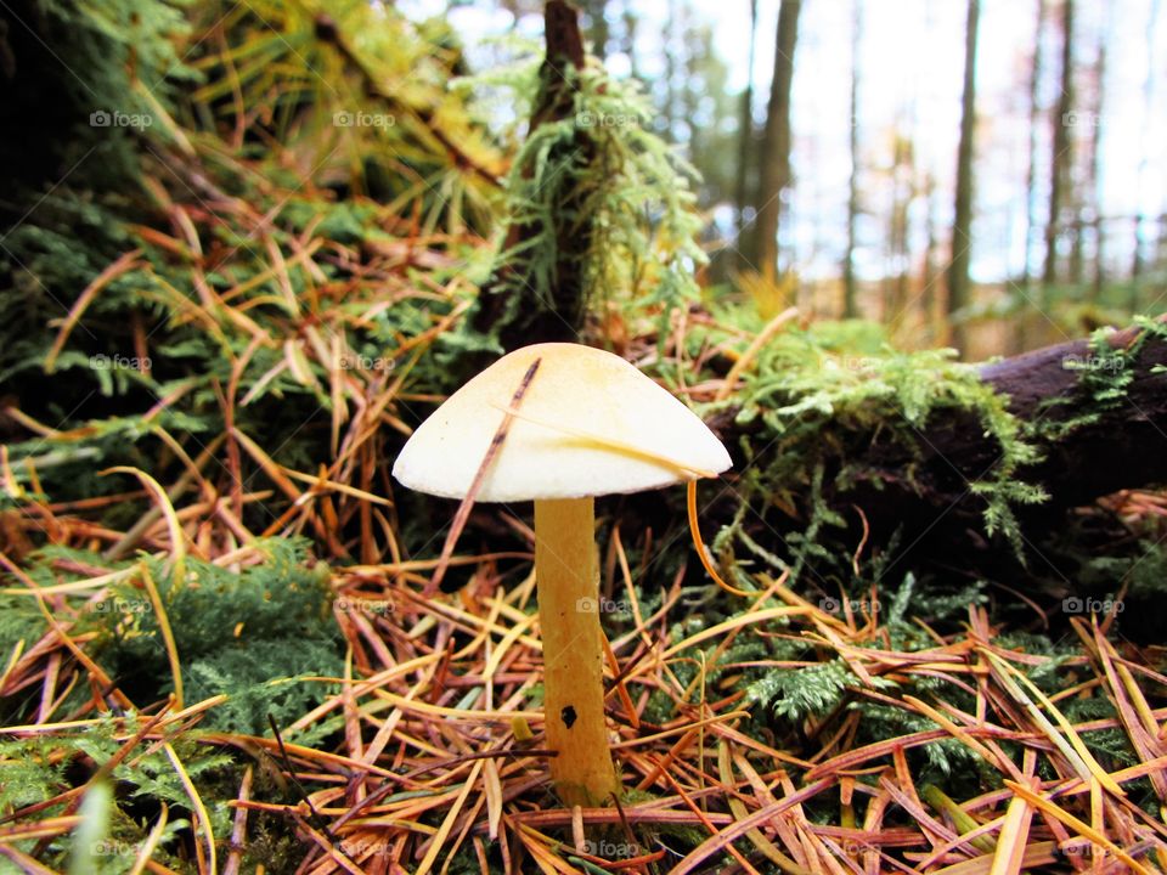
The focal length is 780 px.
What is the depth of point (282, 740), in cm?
10.1
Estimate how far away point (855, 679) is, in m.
0.102
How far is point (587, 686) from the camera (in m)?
0.096
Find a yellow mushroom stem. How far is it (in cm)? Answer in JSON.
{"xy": [571, 650], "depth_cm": 9.5}
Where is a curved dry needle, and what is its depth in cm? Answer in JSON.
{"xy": [649, 457], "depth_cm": 7.9}
